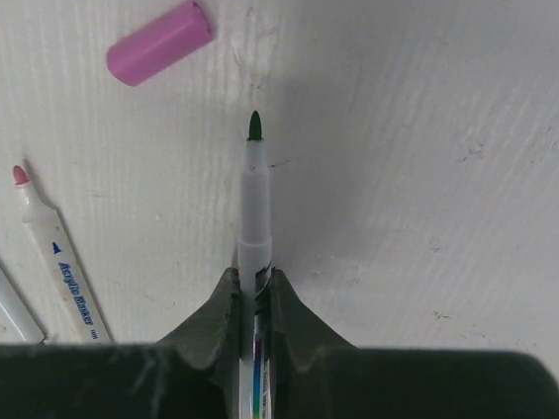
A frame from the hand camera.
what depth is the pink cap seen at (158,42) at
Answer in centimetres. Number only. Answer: 10.8
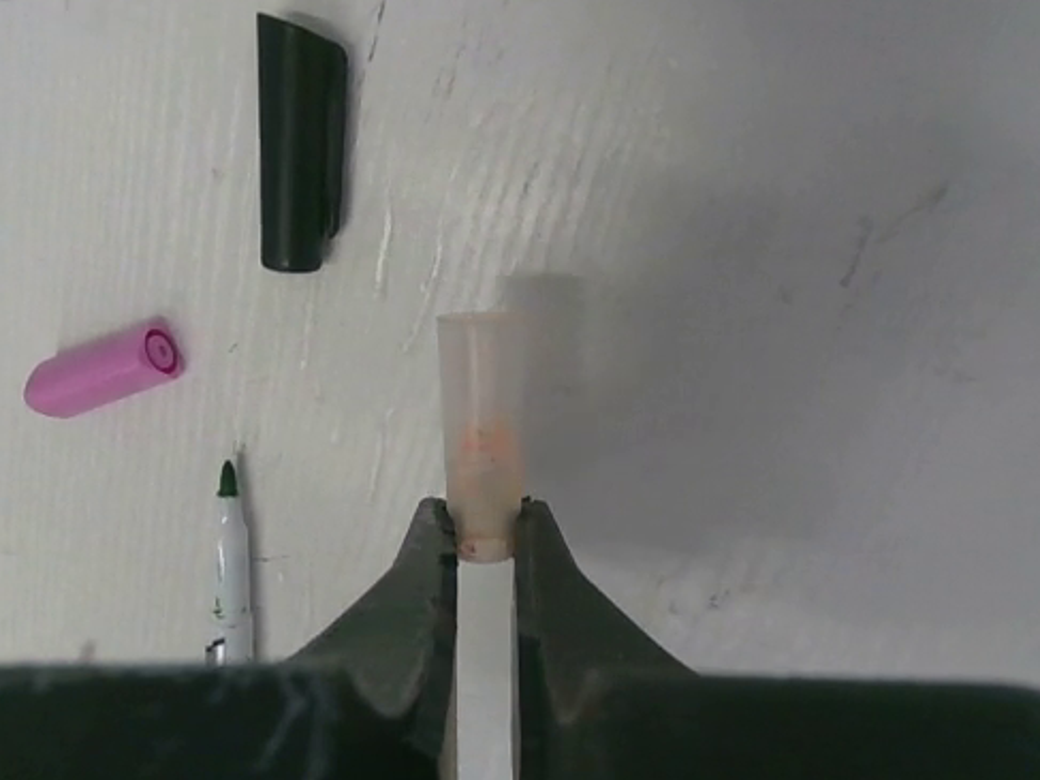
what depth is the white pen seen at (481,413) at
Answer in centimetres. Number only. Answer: 13.8
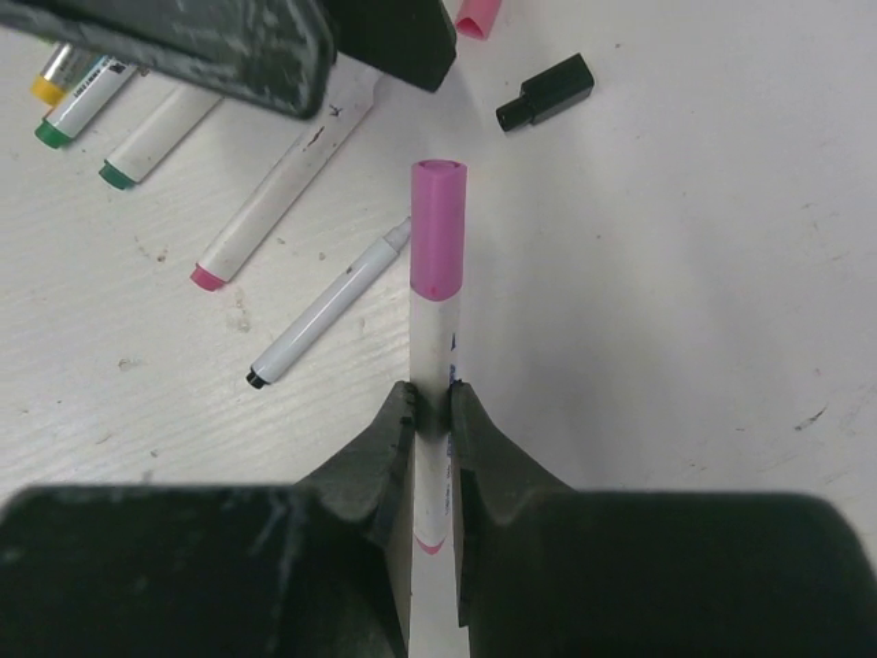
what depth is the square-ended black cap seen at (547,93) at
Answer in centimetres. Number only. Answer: 18.2
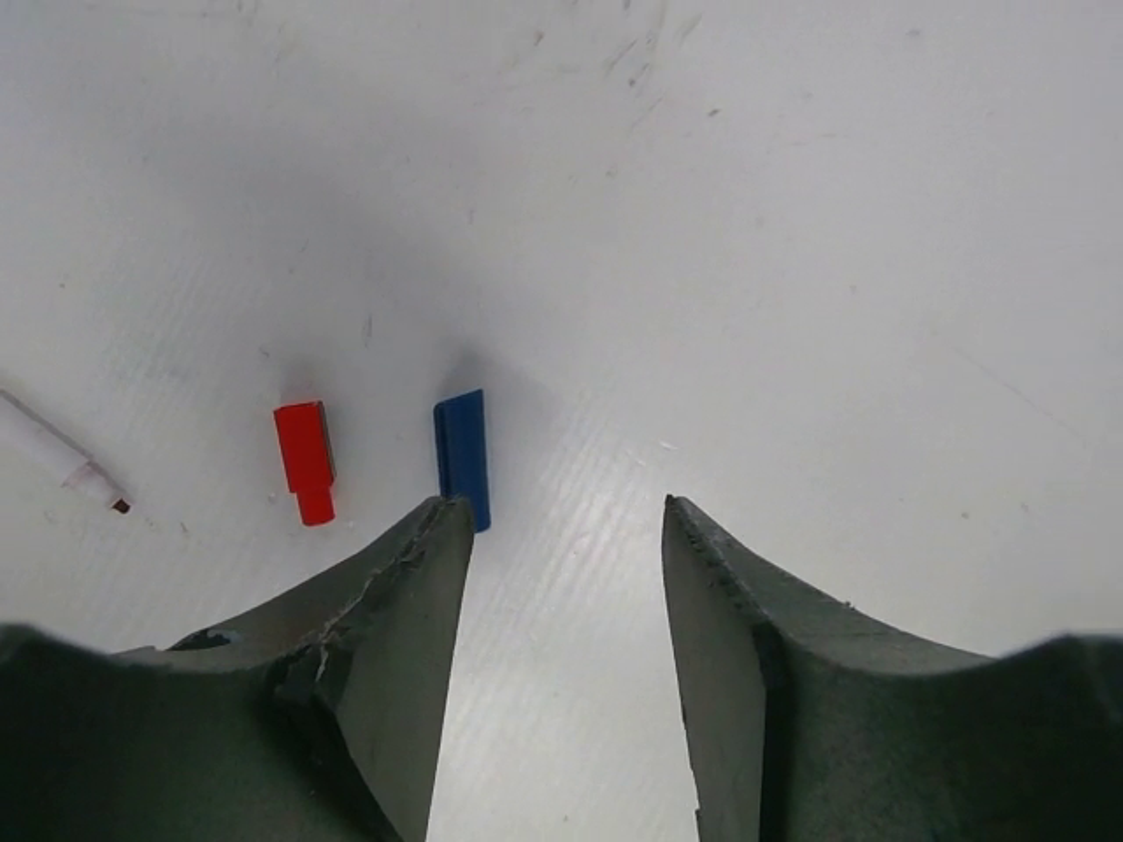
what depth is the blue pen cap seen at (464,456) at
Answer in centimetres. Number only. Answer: 19.6
